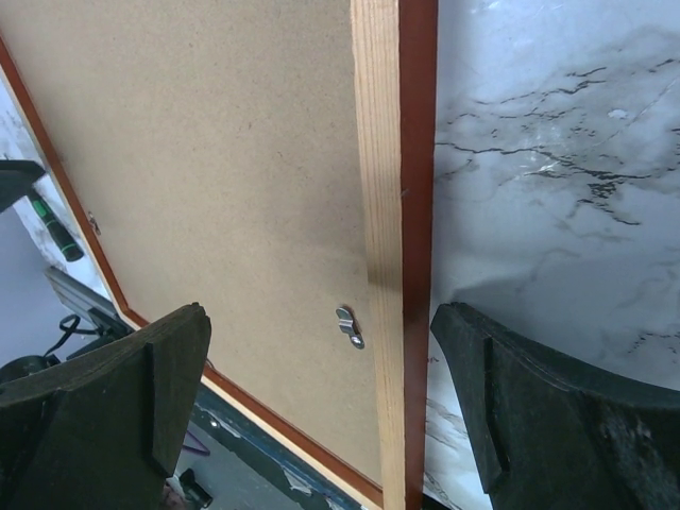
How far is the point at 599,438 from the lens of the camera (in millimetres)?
60

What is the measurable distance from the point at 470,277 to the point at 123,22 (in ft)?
0.613

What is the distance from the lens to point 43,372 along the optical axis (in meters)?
0.087

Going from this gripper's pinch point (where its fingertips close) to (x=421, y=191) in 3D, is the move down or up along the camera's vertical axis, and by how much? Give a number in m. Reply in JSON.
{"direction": "up", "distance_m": 0.039}

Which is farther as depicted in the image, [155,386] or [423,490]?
[423,490]

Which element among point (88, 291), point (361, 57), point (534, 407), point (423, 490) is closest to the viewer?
point (534, 407)

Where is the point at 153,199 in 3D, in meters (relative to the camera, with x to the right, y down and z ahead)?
(-0.115, -0.035, 0.252)

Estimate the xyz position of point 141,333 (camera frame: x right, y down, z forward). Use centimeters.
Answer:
(-5.4, 2.0, 11.2)

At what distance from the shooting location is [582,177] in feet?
0.339

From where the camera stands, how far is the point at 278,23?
132 mm

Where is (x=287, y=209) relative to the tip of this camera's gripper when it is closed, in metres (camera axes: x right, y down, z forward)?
(-0.017, -0.039, 0.024)

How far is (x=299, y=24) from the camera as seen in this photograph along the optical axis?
5.00 inches

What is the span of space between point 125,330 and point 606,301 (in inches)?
21.58

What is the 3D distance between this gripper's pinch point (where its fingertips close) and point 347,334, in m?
0.042

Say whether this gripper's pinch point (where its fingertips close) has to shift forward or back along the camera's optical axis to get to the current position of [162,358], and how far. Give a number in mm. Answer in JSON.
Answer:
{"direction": "back", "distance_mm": 40}

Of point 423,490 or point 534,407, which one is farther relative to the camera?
point 423,490

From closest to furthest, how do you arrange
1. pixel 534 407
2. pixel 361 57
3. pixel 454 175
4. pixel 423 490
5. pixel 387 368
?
pixel 534 407 → pixel 361 57 → pixel 454 175 → pixel 387 368 → pixel 423 490

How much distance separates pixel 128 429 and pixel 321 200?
97 millimetres

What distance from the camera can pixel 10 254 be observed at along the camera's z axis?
2.177 ft

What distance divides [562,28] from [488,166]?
0.037 meters

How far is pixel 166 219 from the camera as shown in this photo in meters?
0.255

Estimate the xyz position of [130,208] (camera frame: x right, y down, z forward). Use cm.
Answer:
(-14.5, -3.3, 28.3)

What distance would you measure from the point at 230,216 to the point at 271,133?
61mm

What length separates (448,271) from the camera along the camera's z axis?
0.145m

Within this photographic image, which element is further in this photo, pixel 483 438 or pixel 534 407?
pixel 483 438

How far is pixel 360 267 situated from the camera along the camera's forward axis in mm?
161

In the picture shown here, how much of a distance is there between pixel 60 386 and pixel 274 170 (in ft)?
0.363
